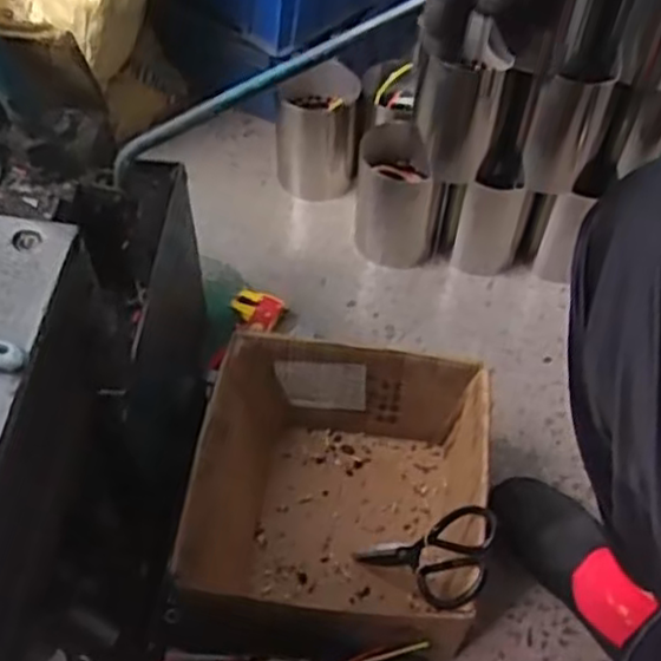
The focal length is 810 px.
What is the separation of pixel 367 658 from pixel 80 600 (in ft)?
0.958

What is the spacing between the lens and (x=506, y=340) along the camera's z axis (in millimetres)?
1133

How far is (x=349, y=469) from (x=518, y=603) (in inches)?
9.82

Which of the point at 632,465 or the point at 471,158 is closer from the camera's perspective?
the point at 632,465

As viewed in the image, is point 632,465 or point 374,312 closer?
point 632,465

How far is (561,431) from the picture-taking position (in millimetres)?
1029

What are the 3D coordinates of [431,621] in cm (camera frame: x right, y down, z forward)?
(9.2, 26.4, 70.7)

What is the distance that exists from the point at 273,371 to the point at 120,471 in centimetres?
23.7

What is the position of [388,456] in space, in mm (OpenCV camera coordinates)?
(72, 154, 975)

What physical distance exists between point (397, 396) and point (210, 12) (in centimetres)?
70.0

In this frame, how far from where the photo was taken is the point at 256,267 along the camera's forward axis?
3.878ft

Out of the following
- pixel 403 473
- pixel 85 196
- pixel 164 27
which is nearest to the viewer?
pixel 85 196

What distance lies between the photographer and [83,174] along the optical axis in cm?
75.2

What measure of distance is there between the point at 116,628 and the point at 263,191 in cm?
71.8

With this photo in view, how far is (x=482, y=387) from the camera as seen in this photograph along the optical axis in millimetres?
891

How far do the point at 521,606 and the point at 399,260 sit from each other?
1.785 ft

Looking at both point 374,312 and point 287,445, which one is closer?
point 287,445

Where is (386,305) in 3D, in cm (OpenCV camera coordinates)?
(8.1, -3.5, 115.5)

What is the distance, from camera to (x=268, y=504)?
0.920 m

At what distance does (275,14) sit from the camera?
121.4 cm

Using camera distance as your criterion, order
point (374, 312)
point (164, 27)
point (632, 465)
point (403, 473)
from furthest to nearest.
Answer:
point (164, 27), point (374, 312), point (403, 473), point (632, 465)

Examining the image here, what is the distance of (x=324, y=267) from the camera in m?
1.197

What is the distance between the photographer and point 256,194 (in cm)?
128.5
